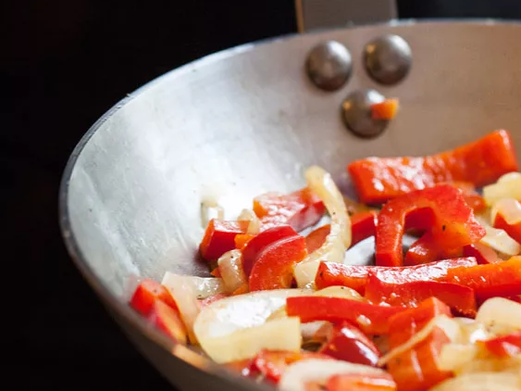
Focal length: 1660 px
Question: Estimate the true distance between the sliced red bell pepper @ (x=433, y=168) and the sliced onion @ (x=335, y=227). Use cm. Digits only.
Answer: 5.2

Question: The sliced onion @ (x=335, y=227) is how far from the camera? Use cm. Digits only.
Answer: 51.3

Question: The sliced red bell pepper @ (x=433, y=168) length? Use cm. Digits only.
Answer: 5.4

